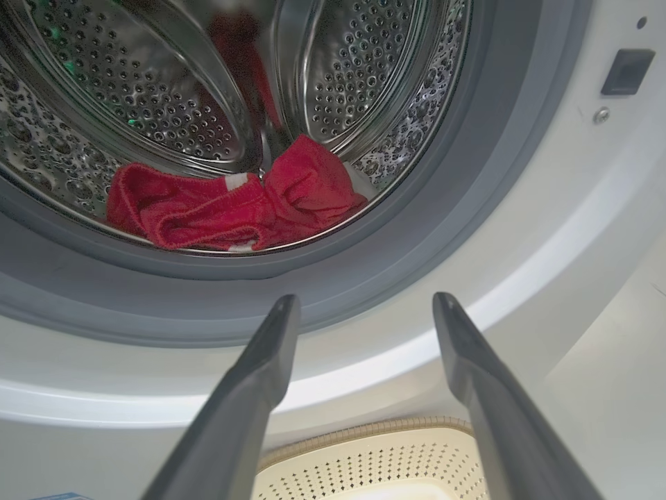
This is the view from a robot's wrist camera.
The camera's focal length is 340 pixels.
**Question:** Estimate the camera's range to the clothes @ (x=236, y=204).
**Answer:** Along the camera's viewing axis, the clothes @ (x=236, y=204) are 25.6cm out.

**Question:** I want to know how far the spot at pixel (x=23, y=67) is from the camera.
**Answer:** The distance from the camera to the spot at pixel (x=23, y=67) is 34.2cm.

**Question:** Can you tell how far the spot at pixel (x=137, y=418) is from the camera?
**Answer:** The scene depth at the spot at pixel (x=137, y=418) is 24.3cm.

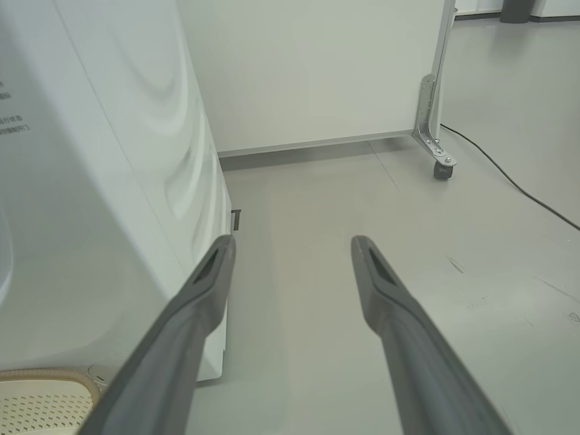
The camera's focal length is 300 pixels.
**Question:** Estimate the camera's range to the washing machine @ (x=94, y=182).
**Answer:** Along the camera's viewing axis, the washing machine @ (x=94, y=182) is 19.1cm out.

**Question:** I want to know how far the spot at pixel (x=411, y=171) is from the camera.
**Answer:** The distance from the camera to the spot at pixel (x=411, y=171) is 81.7cm.

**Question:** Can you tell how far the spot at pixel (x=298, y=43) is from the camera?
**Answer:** The scene depth at the spot at pixel (x=298, y=43) is 67.4cm.

